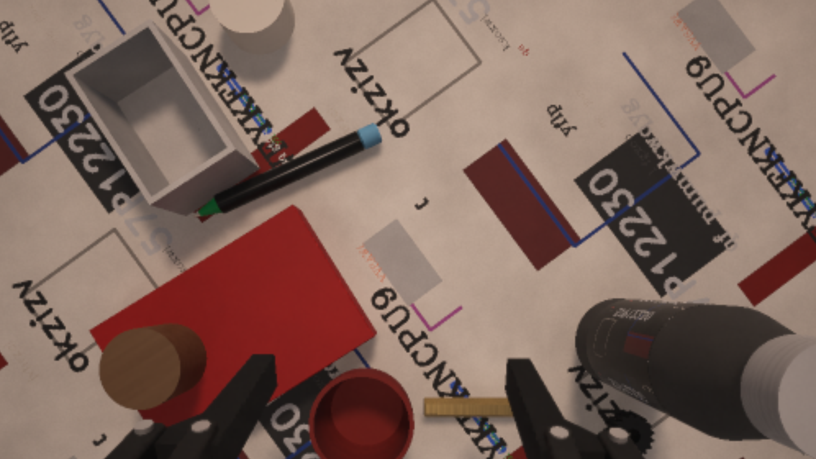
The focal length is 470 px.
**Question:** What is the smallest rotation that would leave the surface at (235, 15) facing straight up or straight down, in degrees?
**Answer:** 0

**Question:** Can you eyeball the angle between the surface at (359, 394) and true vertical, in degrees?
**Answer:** 90

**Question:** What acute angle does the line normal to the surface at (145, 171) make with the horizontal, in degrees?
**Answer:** 1

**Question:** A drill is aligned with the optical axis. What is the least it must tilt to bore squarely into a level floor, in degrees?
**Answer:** 7

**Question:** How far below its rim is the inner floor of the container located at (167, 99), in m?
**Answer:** 0.031

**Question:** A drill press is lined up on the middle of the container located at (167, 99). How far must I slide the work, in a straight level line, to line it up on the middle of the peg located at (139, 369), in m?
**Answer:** 0.109

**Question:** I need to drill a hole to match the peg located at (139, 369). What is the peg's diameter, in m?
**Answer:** 0.033

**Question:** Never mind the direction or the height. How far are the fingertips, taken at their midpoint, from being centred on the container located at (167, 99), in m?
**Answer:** 0.149

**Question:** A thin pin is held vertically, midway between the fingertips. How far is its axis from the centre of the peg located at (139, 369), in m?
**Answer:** 0.103

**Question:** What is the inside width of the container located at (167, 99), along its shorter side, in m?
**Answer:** 0.039

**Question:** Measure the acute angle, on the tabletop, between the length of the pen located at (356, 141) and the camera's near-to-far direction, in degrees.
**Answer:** 66

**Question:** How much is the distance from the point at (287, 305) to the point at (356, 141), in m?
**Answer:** 0.085

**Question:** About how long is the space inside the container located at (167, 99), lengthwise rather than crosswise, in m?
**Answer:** 0.063

